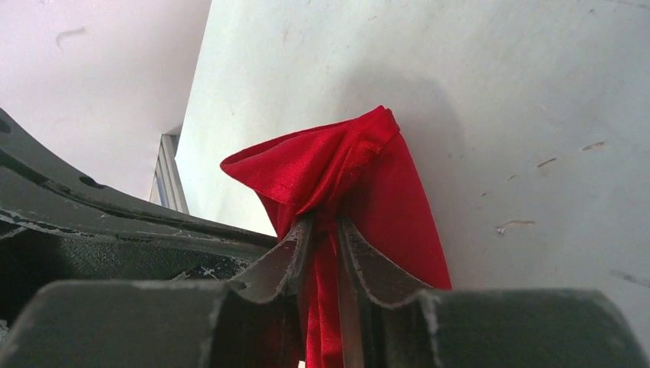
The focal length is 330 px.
the napkin at pixel (345, 169) range from camera = 121 millimeters
the point at (65, 47) distance from lens = 368 millimeters
the point at (128, 229) or the point at (192, 210) nearer camera = the point at (128, 229)
